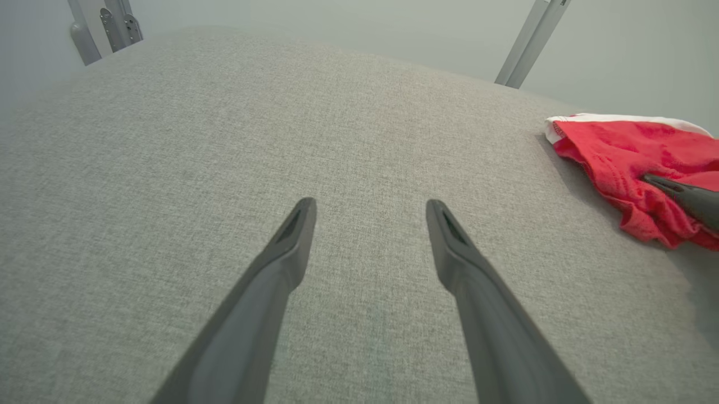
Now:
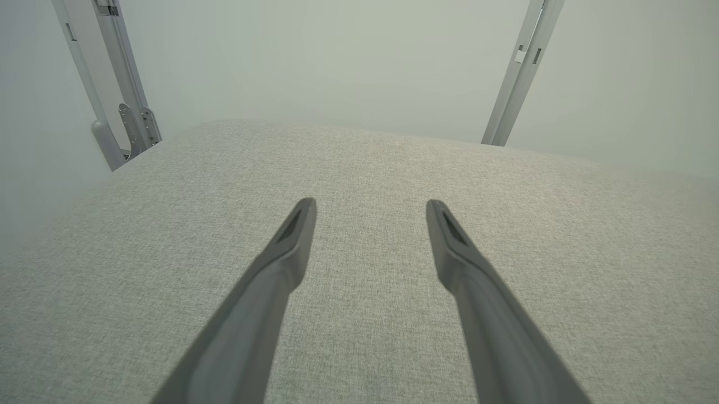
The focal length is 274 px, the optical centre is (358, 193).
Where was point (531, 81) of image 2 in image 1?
[556, 25]
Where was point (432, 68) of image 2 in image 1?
out of view
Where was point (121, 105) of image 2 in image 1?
[103, 10]
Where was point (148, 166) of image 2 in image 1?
[124, 60]
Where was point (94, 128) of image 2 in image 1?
[72, 31]
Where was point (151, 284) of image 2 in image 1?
[119, 170]
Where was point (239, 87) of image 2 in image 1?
out of view
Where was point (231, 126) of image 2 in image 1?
[220, 30]
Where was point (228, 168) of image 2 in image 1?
[213, 68]
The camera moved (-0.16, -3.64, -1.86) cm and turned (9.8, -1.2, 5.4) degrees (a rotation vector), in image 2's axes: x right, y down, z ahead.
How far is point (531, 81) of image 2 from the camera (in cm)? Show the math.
Match in image 1: (556, 25)
Lens distortion: too large to triangulate
Estimated depth ≈ 66.9 cm
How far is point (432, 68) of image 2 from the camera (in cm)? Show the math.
Match in image 1: out of view, so can't triangulate
Estimated depth ≈ 66.4 cm
